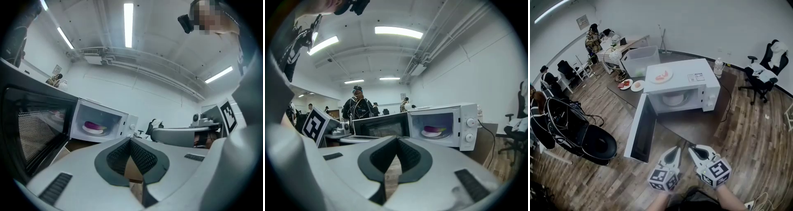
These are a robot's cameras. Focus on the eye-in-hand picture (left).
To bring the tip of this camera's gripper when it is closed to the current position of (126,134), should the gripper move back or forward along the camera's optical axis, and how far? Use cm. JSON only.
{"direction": "forward", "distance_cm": 30.5}

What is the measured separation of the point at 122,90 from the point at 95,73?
1.639 metres

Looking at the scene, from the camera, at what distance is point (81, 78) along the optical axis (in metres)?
2.533

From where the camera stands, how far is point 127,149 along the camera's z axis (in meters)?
0.093

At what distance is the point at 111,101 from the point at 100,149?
2.480 metres

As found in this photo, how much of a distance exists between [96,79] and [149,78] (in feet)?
8.143

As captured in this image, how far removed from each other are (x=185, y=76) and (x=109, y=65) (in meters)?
3.692

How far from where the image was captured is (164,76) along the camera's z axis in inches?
82.93

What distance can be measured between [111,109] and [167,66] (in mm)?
3012

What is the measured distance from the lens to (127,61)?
2373 mm

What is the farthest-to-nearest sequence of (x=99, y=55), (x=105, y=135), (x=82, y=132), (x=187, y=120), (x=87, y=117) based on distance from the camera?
(x=187, y=120) > (x=99, y=55) > (x=87, y=117) > (x=105, y=135) > (x=82, y=132)

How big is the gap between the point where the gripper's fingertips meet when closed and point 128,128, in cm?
32.8

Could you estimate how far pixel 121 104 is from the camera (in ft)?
7.900

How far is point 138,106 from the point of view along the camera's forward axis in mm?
2420

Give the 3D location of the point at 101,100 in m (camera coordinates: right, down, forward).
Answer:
(-1.209, -0.199, 2.409)

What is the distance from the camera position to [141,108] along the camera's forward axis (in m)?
2.414

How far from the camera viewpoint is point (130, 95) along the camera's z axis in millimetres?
2488

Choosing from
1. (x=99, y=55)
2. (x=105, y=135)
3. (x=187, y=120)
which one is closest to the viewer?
(x=105, y=135)

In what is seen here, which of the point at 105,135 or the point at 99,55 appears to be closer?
the point at 105,135

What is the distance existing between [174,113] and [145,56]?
107.12 inches

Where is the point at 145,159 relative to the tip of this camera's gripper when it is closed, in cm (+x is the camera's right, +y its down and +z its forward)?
(0.9, 1.4, -4.7)

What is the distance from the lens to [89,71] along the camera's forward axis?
103.02 inches

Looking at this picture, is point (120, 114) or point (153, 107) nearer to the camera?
point (120, 114)

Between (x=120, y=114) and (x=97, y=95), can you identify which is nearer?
(x=120, y=114)

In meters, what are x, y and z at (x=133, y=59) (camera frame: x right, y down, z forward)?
(0.098, -2.002, 2.338)

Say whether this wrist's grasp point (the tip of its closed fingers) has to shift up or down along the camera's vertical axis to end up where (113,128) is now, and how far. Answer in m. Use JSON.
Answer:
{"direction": "down", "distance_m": 0.130}

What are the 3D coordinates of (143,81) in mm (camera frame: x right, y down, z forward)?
(554, -1072, 2615)
